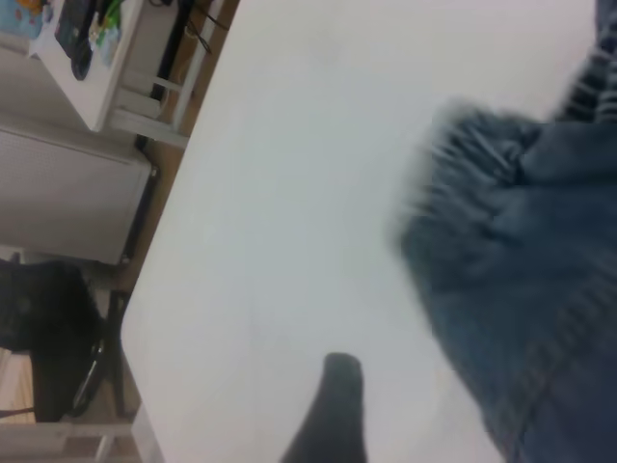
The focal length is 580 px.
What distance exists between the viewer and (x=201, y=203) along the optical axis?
0.547 m

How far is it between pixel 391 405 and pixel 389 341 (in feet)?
0.108

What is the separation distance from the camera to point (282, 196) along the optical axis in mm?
432

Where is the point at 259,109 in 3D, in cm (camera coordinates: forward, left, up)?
(48.3, 3.6, 10.6)

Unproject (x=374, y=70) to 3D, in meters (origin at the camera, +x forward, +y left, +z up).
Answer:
(0.371, -0.045, 0.105)

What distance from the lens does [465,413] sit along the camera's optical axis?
10.73 inches

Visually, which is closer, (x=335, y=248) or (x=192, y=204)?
(x=335, y=248)

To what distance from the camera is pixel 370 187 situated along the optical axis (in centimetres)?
35.4

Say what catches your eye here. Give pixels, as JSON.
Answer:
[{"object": "ruffled waistband", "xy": [477, 145]}, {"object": "denim", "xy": [540, 318]}]

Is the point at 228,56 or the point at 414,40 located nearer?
the point at 414,40

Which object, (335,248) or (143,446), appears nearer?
(335,248)

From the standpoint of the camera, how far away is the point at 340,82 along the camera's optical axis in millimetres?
398

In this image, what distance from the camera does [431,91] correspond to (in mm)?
327

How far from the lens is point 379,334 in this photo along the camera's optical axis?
32.6 cm

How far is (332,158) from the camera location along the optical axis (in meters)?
0.391

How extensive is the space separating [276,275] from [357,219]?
0.090 m

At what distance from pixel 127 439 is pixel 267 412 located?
1.310m

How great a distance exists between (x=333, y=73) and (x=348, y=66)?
16 mm
